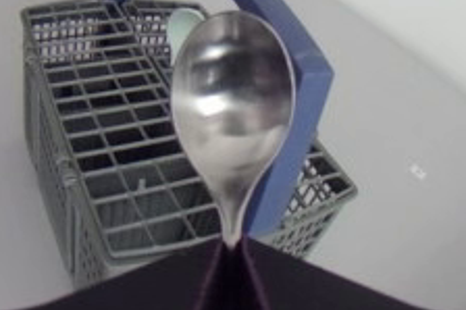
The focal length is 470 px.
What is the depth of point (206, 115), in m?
0.10
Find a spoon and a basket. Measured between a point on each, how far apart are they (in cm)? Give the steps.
Spoon: pixel (236, 67), depth: about 9.7 cm
Basket: pixel (127, 202), depth: about 21.4 cm
Difference in the image plane: about 7.0 cm
Depth difference = 21.4 - 9.7 = 11.7 cm
Distance = sqrt(difference in the image plane^2 + depth difference^2) = sqrt(7.0^2 + 11.7^2) = 13.6 cm
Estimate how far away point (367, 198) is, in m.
0.44
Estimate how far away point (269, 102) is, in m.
0.10
